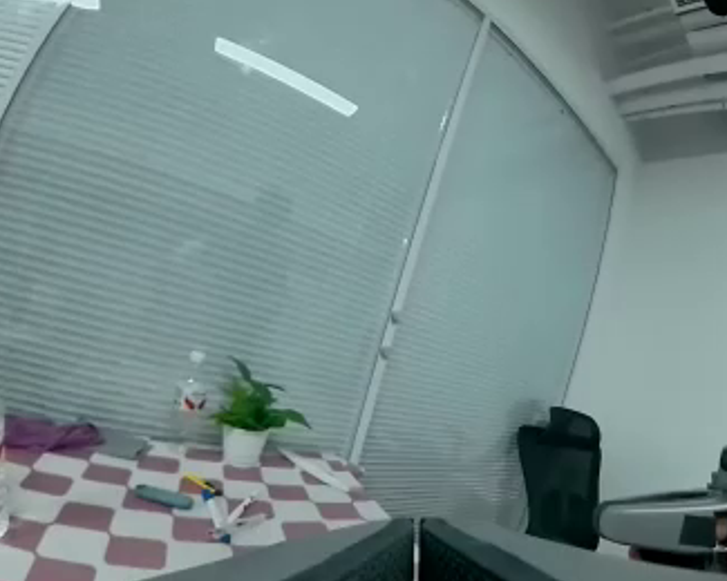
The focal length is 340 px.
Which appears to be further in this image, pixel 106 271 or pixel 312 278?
pixel 312 278

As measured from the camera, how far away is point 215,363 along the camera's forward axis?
31.39 inches

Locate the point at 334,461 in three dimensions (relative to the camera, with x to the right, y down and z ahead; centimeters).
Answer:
(-8.9, 46.0, 84.2)

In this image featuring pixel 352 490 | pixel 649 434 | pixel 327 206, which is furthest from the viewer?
pixel 649 434

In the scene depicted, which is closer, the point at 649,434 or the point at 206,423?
the point at 206,423

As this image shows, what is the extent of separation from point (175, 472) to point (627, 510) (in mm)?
736

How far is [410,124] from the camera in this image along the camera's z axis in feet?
3.330

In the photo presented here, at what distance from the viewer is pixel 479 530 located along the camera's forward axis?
0.082 m

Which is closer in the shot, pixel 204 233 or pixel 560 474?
pixel 204 233

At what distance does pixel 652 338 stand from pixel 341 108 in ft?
5.282

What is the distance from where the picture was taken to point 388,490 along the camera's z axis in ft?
3.322

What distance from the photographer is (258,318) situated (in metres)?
0.844

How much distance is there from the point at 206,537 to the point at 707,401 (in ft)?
5.911

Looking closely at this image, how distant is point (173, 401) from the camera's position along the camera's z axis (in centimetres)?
68.1

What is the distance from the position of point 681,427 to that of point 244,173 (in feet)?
6.137

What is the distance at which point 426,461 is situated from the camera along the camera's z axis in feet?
3.563

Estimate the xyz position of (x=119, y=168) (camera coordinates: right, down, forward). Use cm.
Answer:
(-55.1, -29.0, 69.6)

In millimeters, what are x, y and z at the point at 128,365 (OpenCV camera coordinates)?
(-550, 153, 708)

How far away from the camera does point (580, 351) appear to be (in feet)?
4.878

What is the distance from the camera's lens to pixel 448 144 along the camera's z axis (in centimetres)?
105.9

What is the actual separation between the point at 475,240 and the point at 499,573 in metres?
1.180

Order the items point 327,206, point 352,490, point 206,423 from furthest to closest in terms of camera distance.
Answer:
1. point 327,206
2. point 206,423
3. point 352,490

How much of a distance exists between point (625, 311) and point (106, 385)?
2026 millimetres
